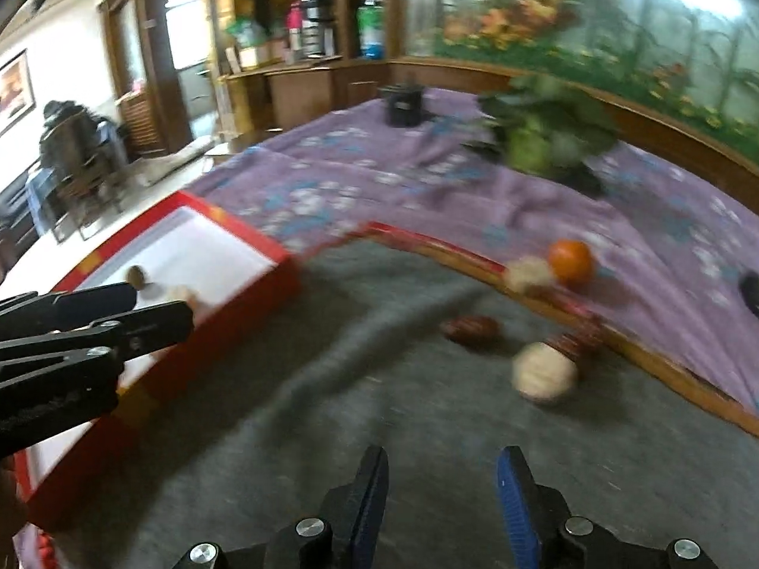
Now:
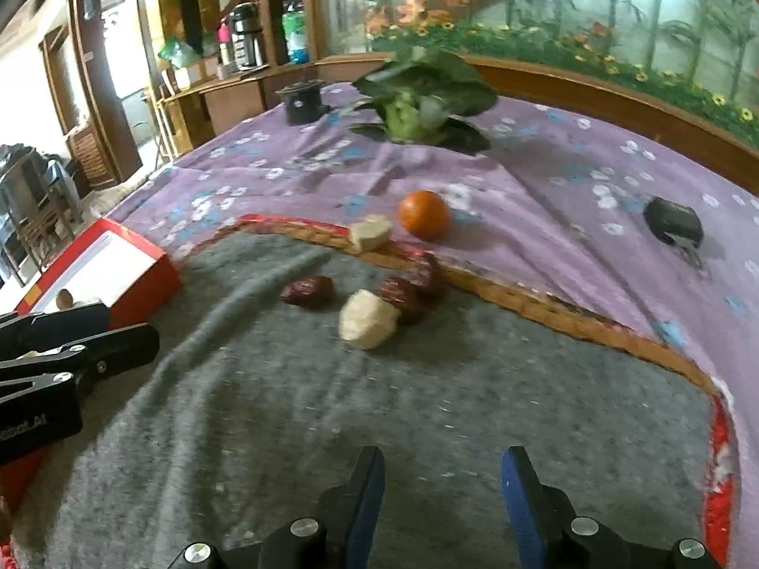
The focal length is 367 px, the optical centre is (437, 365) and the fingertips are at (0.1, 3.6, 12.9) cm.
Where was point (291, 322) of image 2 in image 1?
[452, 361]
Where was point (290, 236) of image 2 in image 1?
[433, 259]
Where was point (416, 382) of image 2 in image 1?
[583, 441]
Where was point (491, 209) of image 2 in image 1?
[628, 267]
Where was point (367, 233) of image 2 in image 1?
[530, 278]
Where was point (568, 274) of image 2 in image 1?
[692, 344]
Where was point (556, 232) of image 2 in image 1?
[684, 301]
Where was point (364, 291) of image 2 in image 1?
[545, 345]
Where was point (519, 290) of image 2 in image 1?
[661, 358]
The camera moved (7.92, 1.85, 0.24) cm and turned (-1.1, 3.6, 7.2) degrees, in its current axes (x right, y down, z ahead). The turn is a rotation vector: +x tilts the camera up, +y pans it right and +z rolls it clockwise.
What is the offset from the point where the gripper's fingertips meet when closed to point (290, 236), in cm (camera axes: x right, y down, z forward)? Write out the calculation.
Match in image 1: (433, 259)
Lens distortion: too large to triangulate
Depth by eye ≈ 23.9 cm
Right of the camera ≈ -10.7 cm
Down from the camera ≈ -9.4 cm
From the fingertips = (right, down, depth) − fingertips = (-10.7, -9.4, 23.9) − (0.1, 3.6, 12.9) = (-10.8, -13.0, 11.0) cm
Between the fingers? no
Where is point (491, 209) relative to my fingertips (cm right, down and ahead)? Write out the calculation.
Match in image 1: (628, 267)
Lens distortion: too large to triangulate
Depth by eye ≈ 25.6 cm
Right of the camera ≈ 4.1 cm
Down from the camera ≈ -11.7 cm
From the fingertips = (right, down, depth) − fingertips = (4.1, -11.7, 25.6) − (0.1, 3.6, 12.9) = (4.0, -15.3, 12.7) cm
Between the fingers? no
